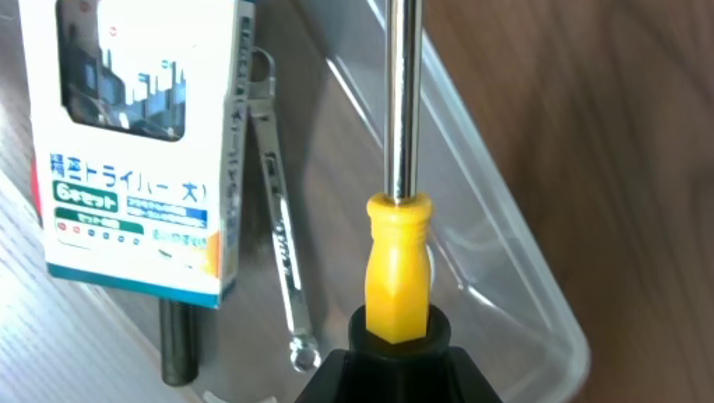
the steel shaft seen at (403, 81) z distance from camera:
72 mm
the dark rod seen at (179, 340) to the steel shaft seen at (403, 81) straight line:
204 mm
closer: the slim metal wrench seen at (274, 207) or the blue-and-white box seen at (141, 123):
the blue-and-white box
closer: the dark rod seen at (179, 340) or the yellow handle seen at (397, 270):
the yellow handle
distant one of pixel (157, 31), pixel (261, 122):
pixel (261, 122)
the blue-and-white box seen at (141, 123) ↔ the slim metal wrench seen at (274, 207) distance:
81 mm
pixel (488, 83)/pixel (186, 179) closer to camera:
pixel (186, 179)
